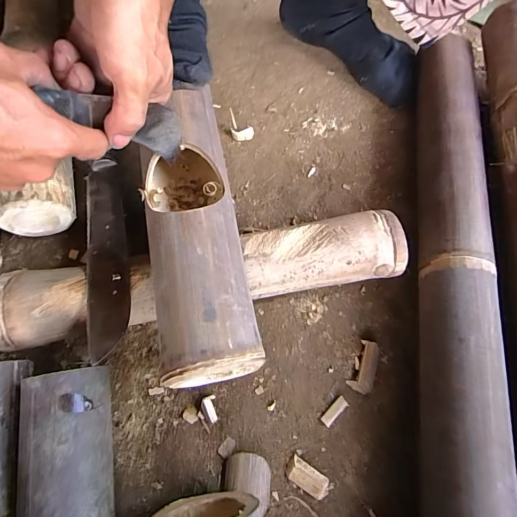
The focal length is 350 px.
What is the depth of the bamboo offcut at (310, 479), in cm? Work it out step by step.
Edges: (287, 463), (328, 494)
True size ≈ 4.7 cm
Size in the image = √((328 - 287)² + (494 - 463)²) = 51 px
Distance from the camera = focal length × true size / size in the image = 350 × 4.7 / 51 = 32.3 cm
